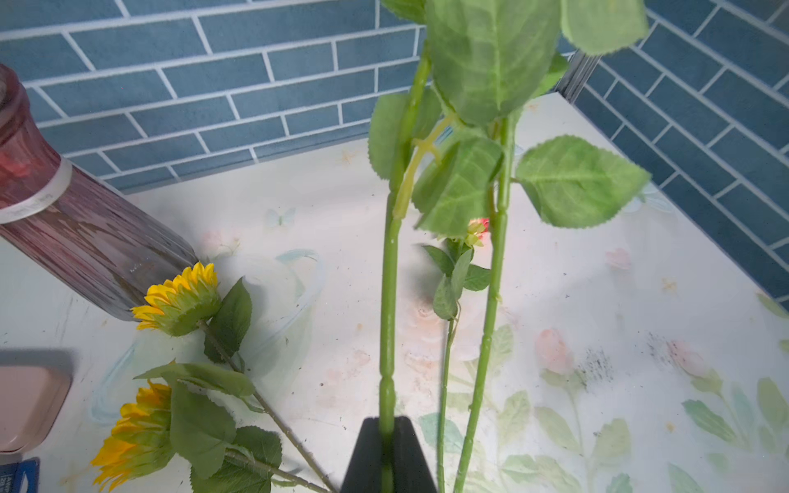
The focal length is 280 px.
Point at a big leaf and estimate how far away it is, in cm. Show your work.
Position in the image: (491, 47)
Edge pixels: (433, 63), (550, 63)
Span in the image = 550 - 433 = 117 px
Physical span: about 2.9 cm
Depth = focal length * physical span / span in the image = 280 * 2.9 / 117 = 6.9 cm
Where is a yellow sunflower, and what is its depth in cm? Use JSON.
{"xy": [185, 300], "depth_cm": 27.7}
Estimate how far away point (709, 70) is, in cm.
38.5
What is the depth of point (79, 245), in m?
0.225
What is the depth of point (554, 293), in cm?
35.6
